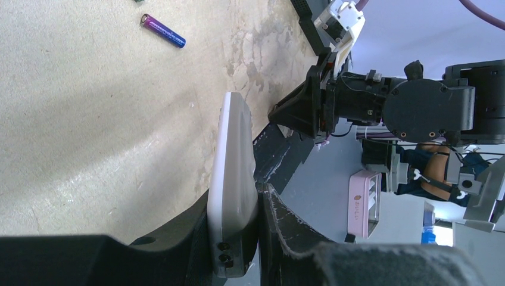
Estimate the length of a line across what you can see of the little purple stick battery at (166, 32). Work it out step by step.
Physical span ≈ 4.3 cm
Endpoints: (142, 18), (184, 43)
Span in pixels = √((184 - 142)² + (43 - 18)²) = 49 px
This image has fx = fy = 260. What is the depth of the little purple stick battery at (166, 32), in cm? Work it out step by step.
Distance from the camera = focal length · physical span / span in pixels = 260 · 4.3 / 49 = 22.8 cm
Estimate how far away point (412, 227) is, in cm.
280.6
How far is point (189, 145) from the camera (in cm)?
27.4
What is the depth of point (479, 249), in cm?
269.2
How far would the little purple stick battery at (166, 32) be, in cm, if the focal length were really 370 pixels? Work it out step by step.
Distance from the camera = focal length · physical span / span in pixels = 370 · 4.3 / 49 = 32.5 cm
